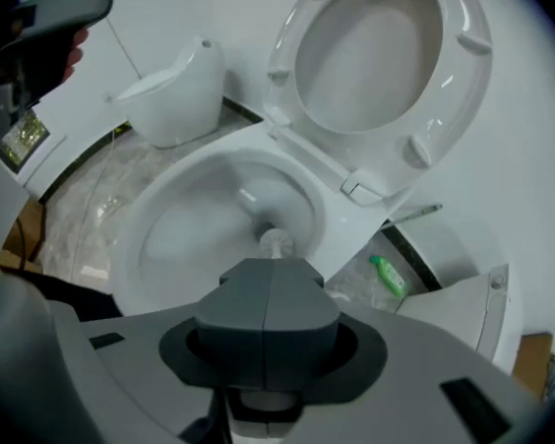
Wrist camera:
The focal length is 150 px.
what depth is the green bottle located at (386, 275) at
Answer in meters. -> 0.558m
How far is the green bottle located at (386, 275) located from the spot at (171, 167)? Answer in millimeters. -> 829mm
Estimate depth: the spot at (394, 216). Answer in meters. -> 0.571m
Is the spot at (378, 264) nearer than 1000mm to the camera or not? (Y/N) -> Y
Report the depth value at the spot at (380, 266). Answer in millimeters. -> 577mm
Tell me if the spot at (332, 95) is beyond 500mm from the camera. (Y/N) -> N
